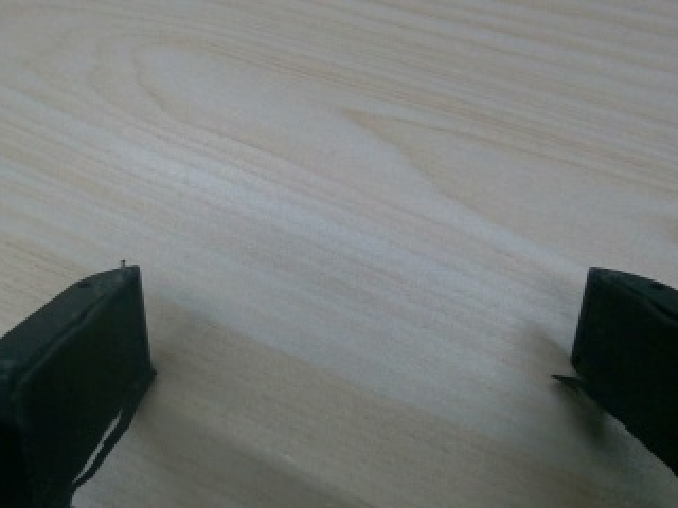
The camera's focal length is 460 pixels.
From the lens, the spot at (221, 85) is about 0.14 m away.
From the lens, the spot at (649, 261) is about 0.11 m away.
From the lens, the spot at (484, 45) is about 0.15 m away.
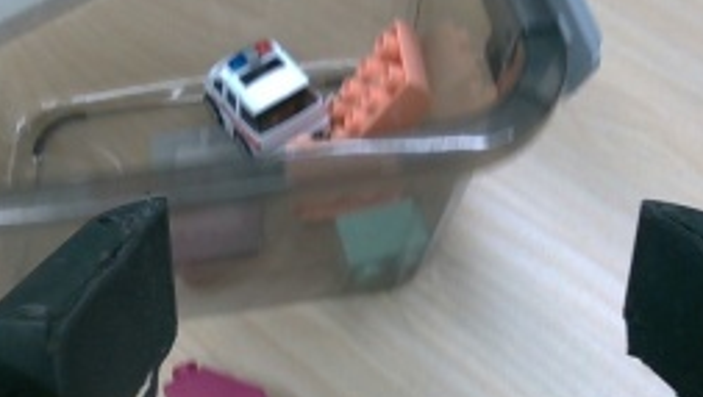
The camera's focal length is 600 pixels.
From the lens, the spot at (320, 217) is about 0.18 m away.
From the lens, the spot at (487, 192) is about 0.28 m away.
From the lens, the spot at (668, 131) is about 0.29 m away.
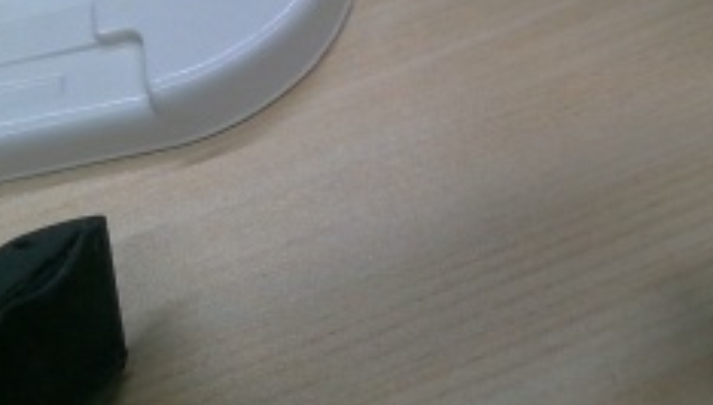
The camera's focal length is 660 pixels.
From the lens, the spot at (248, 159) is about 0.11 m away.
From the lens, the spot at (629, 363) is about 0.10 m away.
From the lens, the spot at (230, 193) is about 0.11 m away.
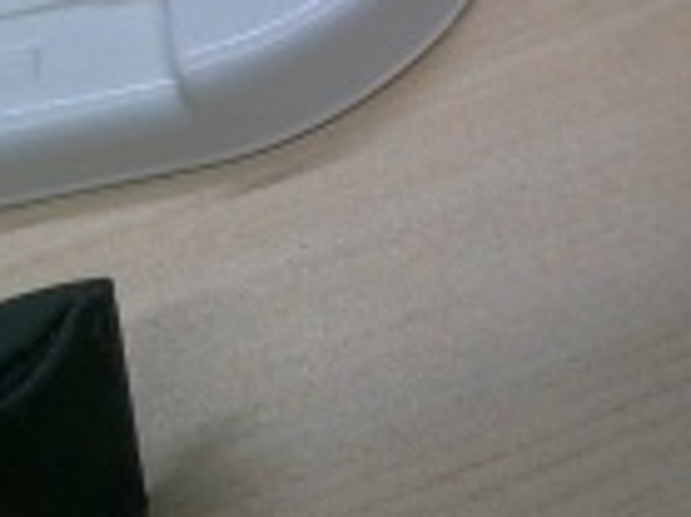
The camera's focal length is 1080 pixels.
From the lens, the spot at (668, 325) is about 0.10 m away.
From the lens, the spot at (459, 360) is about 0.11 m away.
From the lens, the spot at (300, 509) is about 0.10 m away.
